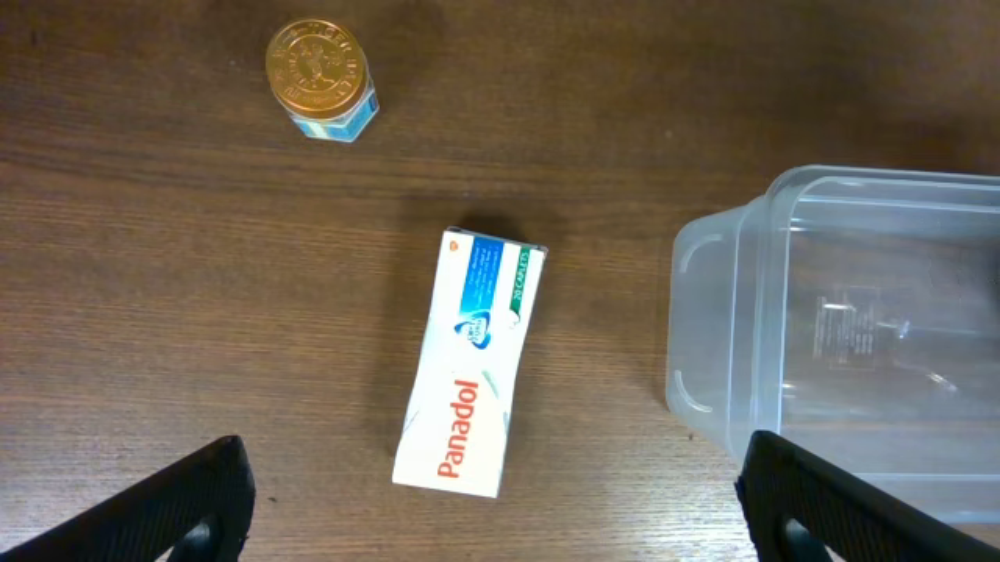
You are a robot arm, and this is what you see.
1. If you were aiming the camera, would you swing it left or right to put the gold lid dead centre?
Left
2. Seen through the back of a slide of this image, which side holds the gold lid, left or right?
Right
